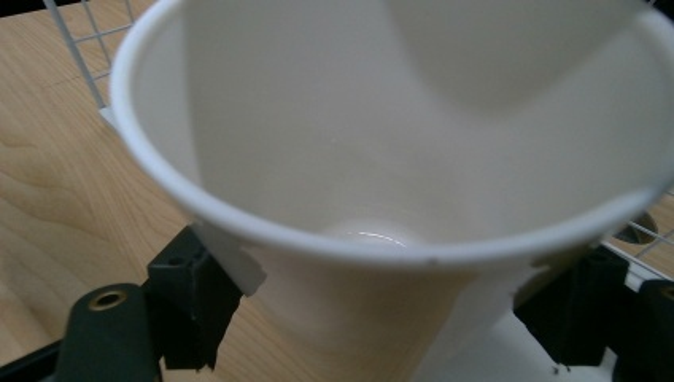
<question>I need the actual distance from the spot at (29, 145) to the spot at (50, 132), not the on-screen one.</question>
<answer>1.6 cm.</answer>
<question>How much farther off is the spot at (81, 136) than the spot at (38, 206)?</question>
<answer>4.2 cm.</answer>
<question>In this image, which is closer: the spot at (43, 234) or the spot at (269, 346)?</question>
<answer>The spot at (269, 346).</answer>
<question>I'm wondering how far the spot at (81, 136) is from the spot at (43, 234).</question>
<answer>8.7 cm.</answer>
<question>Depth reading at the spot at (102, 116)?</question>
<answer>26.6 cm.</answer>
